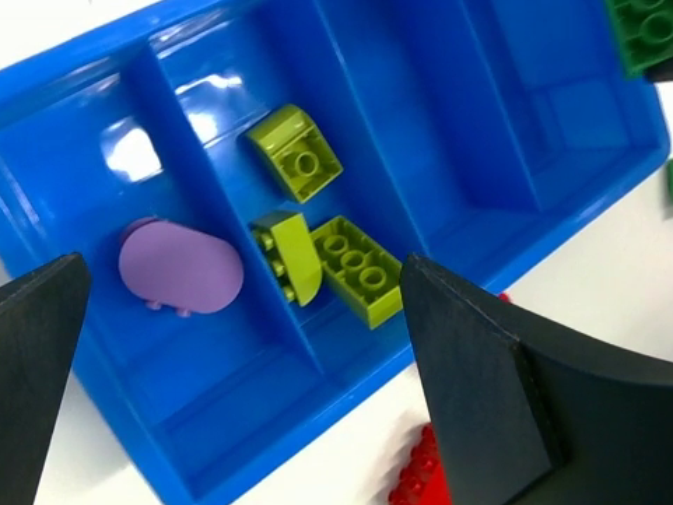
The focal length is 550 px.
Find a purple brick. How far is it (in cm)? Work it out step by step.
Position in the image: (181, 267)
Edge pixels: (119, 251), (240, 291)
Span in pixels = sqrt((240 - 119)^2 + (291 - 251)^2) = 127 px
Actual span ≈ 6.3 cm
Depth = focal length * actual span / span in pixels = 550 * 6.3 / 127 = 27.3 cm
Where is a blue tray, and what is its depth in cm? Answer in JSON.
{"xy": [24, 129], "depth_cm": 26.7}
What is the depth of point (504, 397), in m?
0.087
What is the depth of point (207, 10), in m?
0.221
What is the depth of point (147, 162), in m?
0.290
